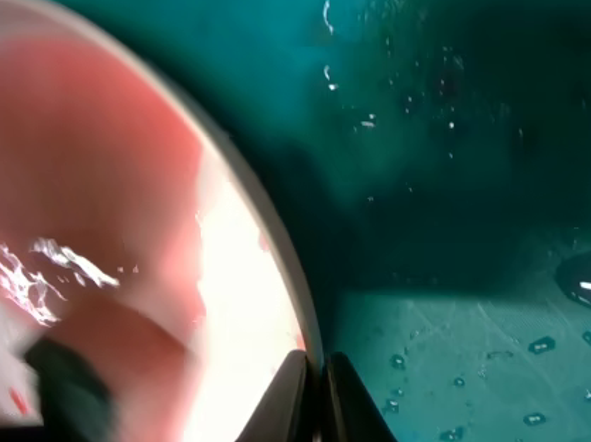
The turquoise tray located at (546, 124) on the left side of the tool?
nope

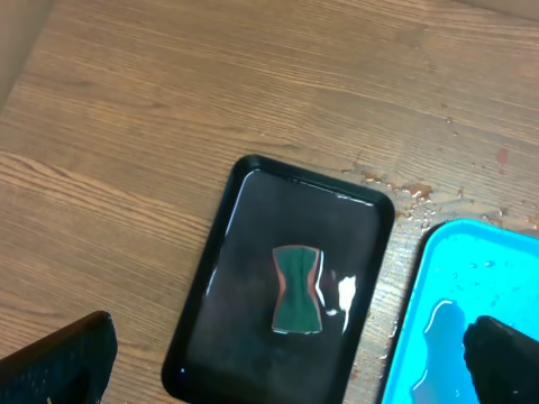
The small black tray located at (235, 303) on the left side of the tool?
yep

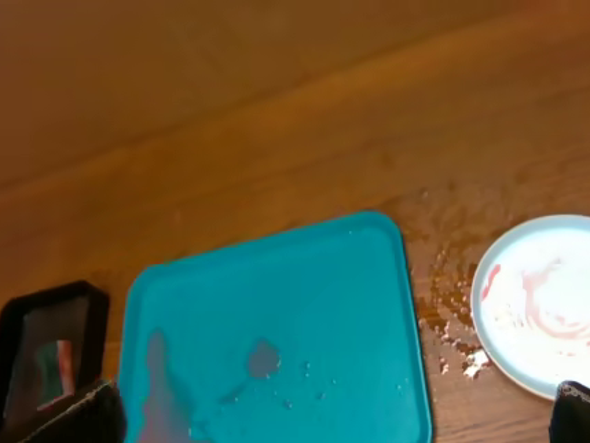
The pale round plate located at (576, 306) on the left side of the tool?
nope

